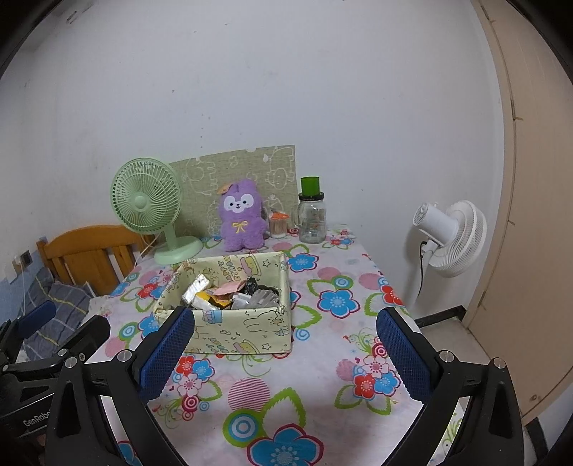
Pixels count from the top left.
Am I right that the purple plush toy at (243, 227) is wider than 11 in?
No
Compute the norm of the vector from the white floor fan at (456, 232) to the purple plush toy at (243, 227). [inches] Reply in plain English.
The distance of the white floor fan at (456, 232) from the purple plush toy at (243, 227) is about 27.3 in.
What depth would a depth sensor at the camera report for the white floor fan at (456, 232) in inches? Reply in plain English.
The picture puts the white floor fan at (456, 232) at a depth of 22.7 in.
